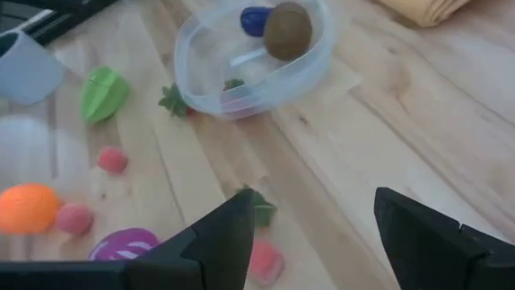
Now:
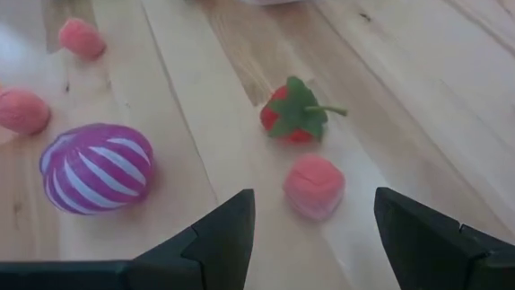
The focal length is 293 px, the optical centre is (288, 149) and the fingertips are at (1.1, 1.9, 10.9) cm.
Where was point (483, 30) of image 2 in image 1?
[386, 125]
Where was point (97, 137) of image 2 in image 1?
[123, 242]
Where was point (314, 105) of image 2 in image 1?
[259, 203]
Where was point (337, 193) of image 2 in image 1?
[274, 268]
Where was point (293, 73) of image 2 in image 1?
[253, 172]
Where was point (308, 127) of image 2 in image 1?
[258, 220]
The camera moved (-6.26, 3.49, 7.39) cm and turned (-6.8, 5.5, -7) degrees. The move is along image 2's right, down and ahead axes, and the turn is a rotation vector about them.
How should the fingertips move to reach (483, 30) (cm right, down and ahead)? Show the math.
Match in image 1: (386, 125)
Lens distortion: small
Corrected for the turn = (386, 125) rotated by (6.8, -5.5, 7) degrees = (361, 101)
Parallax in x = 361 - 483 = -122 px
Pixels from centre = 361 - 288 = 73 px
Depth = (focal length · move right - pixels from centre · move ahead) / parallax = (293 · (-6.26) - 73 · 7.39) / (-122) = (-1834.18 - 539.47) / (-122) = -2373.65 / (-122) = 19.5 cm
Right of the camera ≈ 13.2 cm
Down from the camera ≈ -8.0 cm
From the fingertips = (right, down, depth) - fingertips = (13.2, -8.0, 19.5) - (1.1, 1.9, 10.9) = (12.1, -9.9, 8.6) cm
Between the fingers? no
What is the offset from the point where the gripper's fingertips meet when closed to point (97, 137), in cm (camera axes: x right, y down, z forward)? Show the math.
Match in image 1: (123, 242)
Lens distortion: small
Corrected for the turn = (123, 242) rotated by (6.8, -5.5, 7) degrees = (80, 187)
Parallax in y = 187 - 137 = 50 px
Pixels from centre = 187 - 149 = 38 px
Depth = (focal length · move down - pixels from centre · move ahead) / parallax = (293 · 3.49 - 38 · 7.39) / 50 = (1022.57 - 280.82) / 50 = 741.75 / 50 = 14.8 cm
Right of the camera ≈ -9.8 cm
Down from the camera ≈ -0.6 cm
From the fingertips = (right, down, depth) - fingertips = (-9.8, -0.6, 14.8) - (1.1, 1.9, 10.9) = (-10.9, -2.5, 3.9) cm
Between the fingers? no
